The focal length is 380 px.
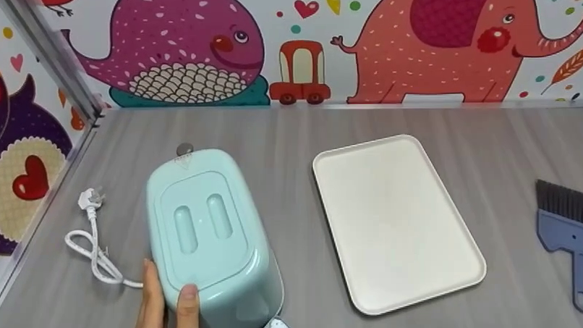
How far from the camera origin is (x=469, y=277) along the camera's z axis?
572 mm

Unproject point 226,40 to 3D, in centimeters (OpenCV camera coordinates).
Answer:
(-12.8, -24.4, 74.4)

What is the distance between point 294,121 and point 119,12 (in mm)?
387

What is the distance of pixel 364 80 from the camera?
0.80 metres

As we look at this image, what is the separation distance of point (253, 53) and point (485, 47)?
0.48 m

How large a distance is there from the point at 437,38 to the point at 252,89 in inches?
16.25

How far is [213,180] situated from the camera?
53.5 centimetres

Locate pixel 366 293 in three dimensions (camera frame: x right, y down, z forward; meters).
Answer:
(0.112, 0.189, 0.571)

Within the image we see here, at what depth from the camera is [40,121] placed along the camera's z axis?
79.4 cm

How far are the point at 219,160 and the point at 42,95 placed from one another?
1.548ft

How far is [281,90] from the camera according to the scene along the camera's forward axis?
0.84 metres

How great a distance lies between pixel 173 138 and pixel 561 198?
0.75 meters

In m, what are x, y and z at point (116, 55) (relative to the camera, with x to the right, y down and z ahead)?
(-0.352, -0.222, 0.796)

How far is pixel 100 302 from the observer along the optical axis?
2.054 feet

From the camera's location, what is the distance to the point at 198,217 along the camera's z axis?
504mm

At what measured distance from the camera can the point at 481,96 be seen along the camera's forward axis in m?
0.82

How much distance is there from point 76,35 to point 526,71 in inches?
36.44

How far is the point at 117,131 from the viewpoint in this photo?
2.714 ft
